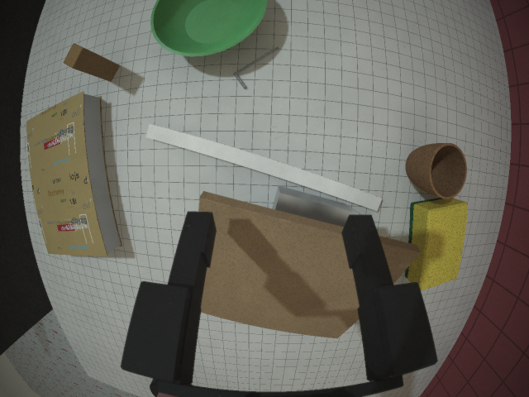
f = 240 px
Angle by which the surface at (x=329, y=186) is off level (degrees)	0
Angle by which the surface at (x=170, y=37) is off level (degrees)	54
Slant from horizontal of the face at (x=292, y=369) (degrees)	0
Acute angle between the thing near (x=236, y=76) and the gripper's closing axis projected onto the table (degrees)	35
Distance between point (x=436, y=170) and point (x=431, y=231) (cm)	7
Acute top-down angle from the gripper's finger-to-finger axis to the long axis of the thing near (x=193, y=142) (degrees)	17
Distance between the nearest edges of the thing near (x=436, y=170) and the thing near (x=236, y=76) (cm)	17
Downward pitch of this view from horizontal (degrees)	78
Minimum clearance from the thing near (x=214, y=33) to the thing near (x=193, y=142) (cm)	7
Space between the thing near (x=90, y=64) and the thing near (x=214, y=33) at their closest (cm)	6
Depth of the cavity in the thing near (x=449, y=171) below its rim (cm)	5
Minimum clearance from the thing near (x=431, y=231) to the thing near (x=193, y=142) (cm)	4
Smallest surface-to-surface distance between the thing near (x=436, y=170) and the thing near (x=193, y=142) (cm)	4
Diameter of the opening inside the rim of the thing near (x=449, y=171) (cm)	5
